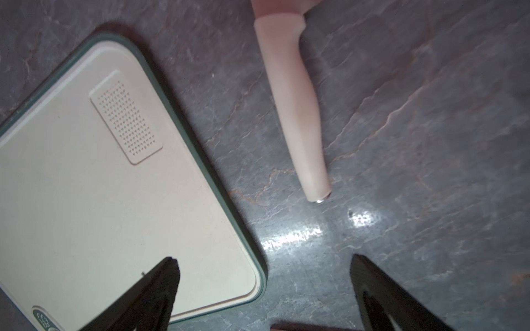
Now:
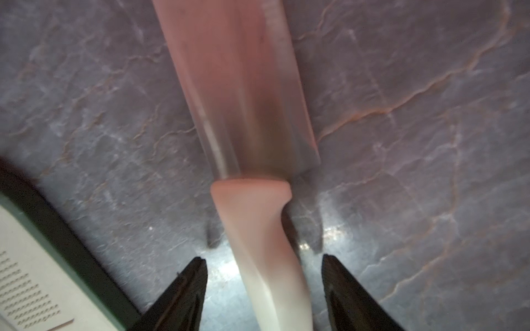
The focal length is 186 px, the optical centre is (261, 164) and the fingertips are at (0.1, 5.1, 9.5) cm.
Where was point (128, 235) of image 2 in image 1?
[198, 82]
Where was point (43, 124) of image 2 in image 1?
[156, 2]
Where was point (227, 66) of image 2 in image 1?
out of view
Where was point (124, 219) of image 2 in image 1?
[197, 69]
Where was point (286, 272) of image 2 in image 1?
[303, 83]
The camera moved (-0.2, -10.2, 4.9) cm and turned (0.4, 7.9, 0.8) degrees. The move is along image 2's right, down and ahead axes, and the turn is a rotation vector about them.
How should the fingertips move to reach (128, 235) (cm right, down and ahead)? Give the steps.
In image 1: (198, 82)
Lens distortion: small, but non-square pixels can throw off triangulation
Estimated depth ≈ 10.5 cm
Right of the camera ≈ -7.6 cm
Down from the camera ≈ 3.8 cm
Offset = (right, down, depth) − fingertips = (-7.6, 3.8, 10.5) − (0.1, 5.1, 9.5) = (-7.7, -1.3, 1.0) cm
Between the fingers? no
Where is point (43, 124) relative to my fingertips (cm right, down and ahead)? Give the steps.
In image 1: (156, 2)
Lens distortion: small, but non-square pixels can throw off triangulation
Estimated depth ≈ 8.9 cm
Right of the camera = (x − centre x) × depth ÷ focal length = (43 − 261) × 8.9 ÷ 186 = -10.4 cm
Down from the camera = (y − centre y) × depth ÷ focal length = (124 − 164) × 8.9 ÷ 186 = -1.9 cm
Offset = (right, down, depth) − fingertips = (-10.4, -1.9, 8.9) − (0.1, 5.1, 9.5) = (-10.5, -7.0, -0.6) cm
Between the fingers? no
